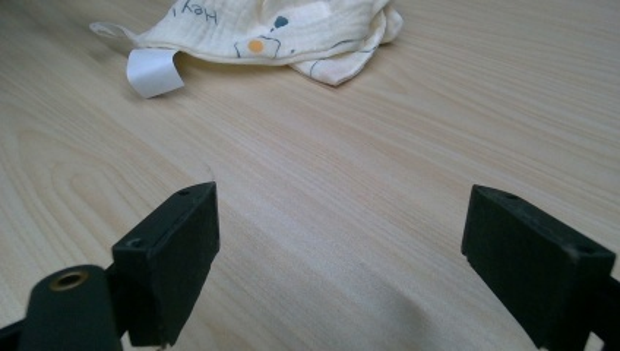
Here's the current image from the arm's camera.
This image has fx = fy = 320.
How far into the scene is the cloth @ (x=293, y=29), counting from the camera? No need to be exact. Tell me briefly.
Roughly 9 inches from the viewpoint.

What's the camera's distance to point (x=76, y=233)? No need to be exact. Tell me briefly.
Depth: 5 inches.

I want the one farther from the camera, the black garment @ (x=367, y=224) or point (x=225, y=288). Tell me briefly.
This image doesn't seem to have a black garment in it.

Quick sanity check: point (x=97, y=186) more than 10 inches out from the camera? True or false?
false

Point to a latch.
This photo doesn't show any latch.

